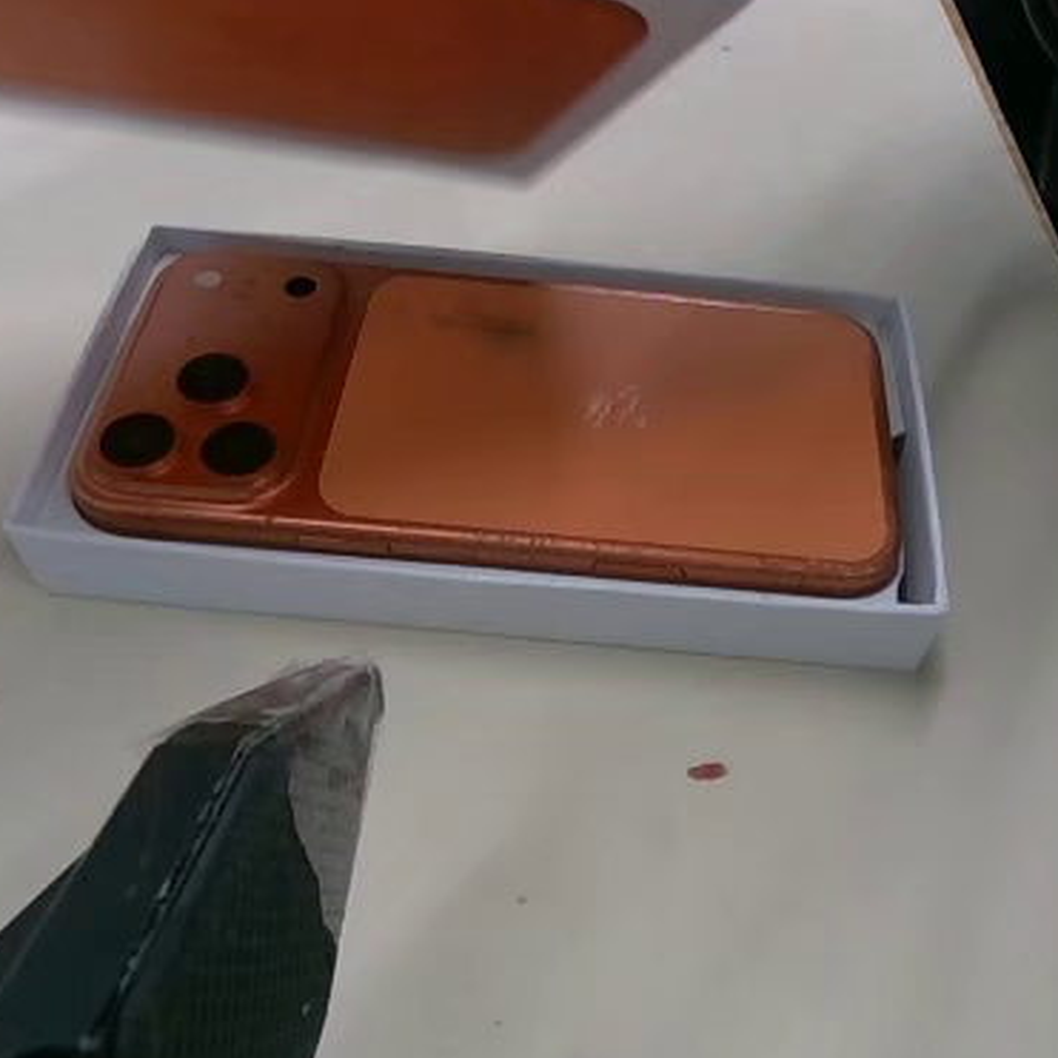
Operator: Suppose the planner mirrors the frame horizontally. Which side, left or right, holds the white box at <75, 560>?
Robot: right
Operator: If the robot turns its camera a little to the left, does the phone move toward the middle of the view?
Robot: yes
